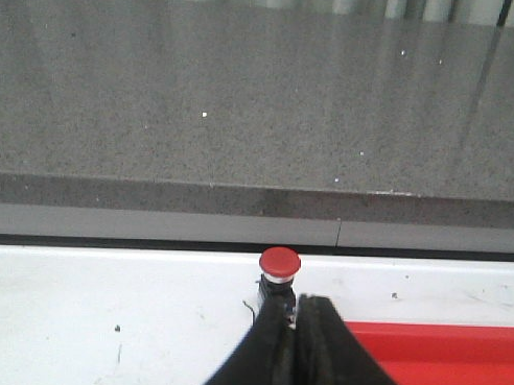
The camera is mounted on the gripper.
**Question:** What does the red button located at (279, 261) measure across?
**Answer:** roughly 33 millimeters

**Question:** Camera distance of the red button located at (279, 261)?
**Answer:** roughly 416 millimeters

